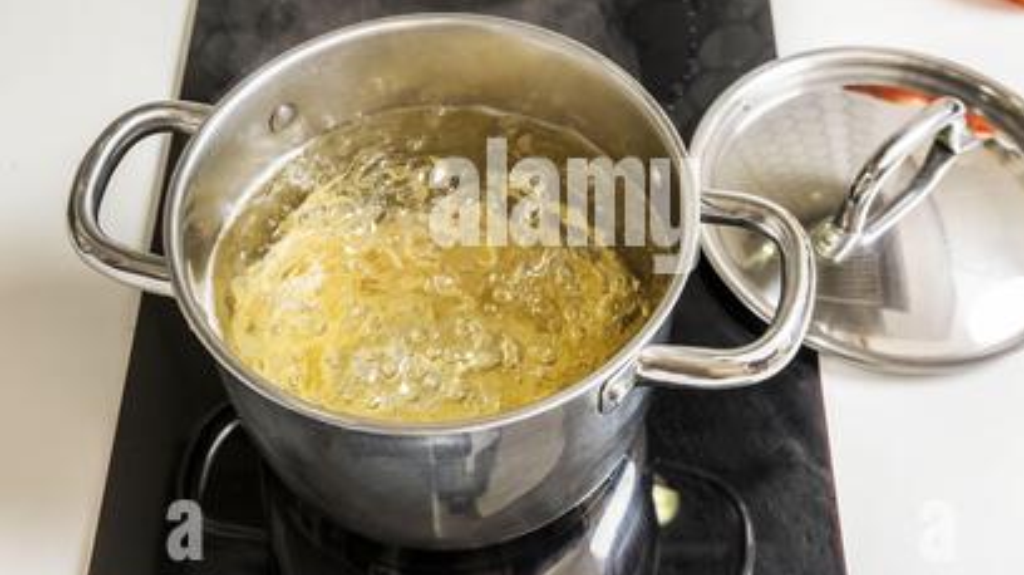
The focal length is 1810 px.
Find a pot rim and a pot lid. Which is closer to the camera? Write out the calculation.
Pot rim: pixel (455, 425), depth ≈ 66.4 cm
Pot lid: pixel (902, 204), depth ≈ 88.3 cm
Depths: 66.4 < 88.3
Closer to the camera: pot rim
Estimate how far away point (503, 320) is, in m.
0.78
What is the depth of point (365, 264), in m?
0.80
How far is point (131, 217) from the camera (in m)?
0.88
